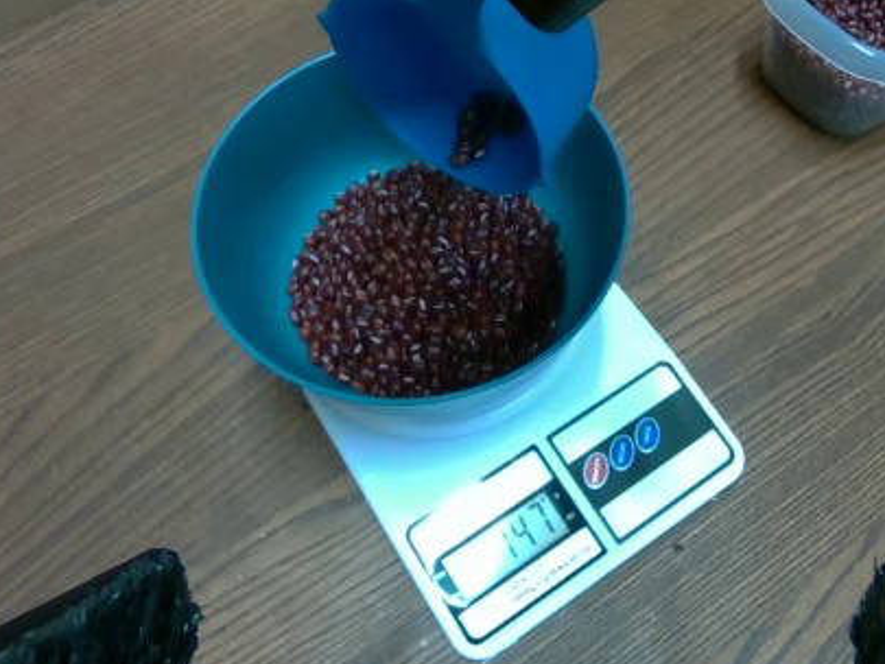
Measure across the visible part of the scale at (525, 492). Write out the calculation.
Physical size ≈ 15.2 cm
Edge pixels: (386, 535), (677, 360)
Apparent size = √((677 − 386)² + (535 − 360)²) = 340 px
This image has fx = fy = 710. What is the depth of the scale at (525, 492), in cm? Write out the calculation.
Distance from the camera = focal length × physical size / apparent size = 710 × 15.2 / 340 = 31.7 cm
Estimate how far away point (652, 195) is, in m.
0.397
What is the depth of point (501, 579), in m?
0.296
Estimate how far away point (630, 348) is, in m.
0.335
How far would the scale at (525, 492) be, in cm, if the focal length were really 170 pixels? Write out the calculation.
Distance from the camera = focal length × physical size / apparent size = 170 × 15.2 / 340 = 7.6 cm
